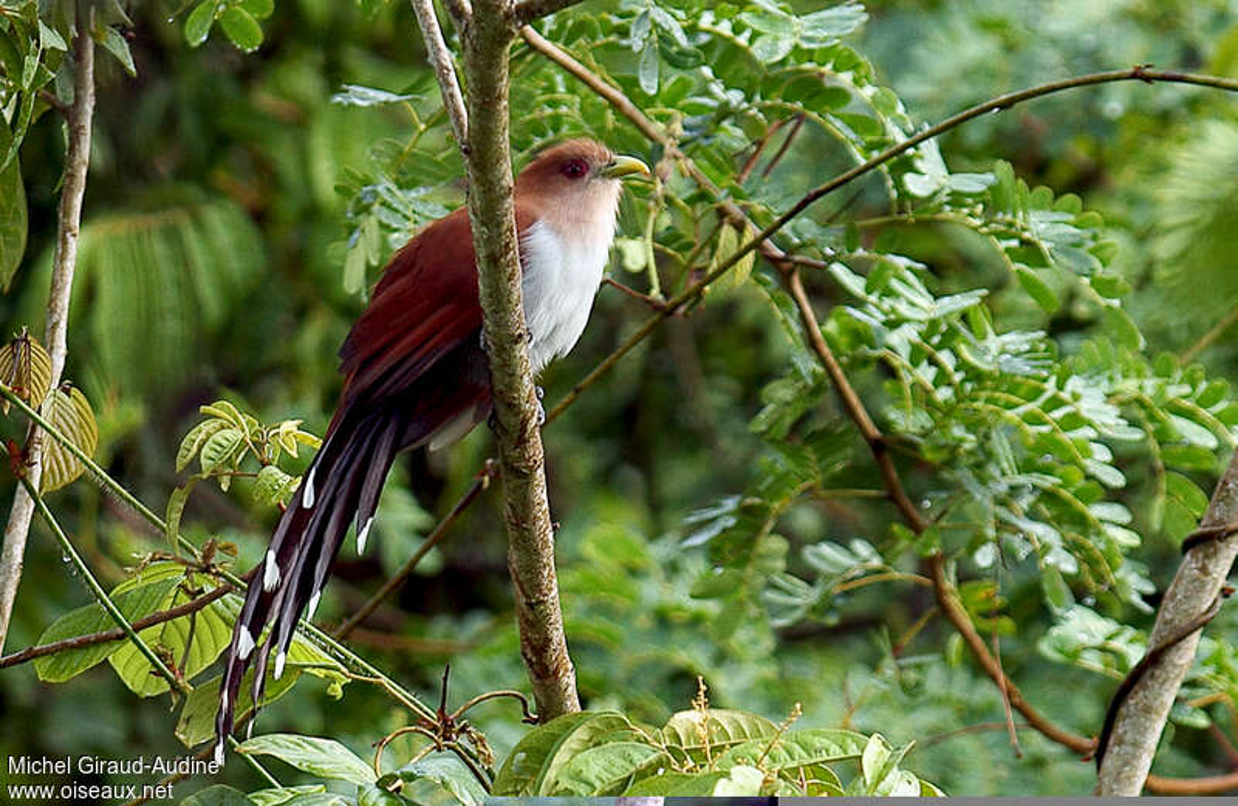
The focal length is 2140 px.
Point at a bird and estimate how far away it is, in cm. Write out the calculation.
Location: (424, 381)
Opposite edges: (215, 757), (601, 144)
Size in the image = sqrt((601 - 215)^2 + (757 - 144)^2) = 724 px
Actual size: about 42.0 cm
Depth = focal length * actual size / size in the image = 2140 * 42.0 / 724 = 124.1 cm
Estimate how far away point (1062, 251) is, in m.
1.274
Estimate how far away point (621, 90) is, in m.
1.353
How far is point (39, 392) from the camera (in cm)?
108.3
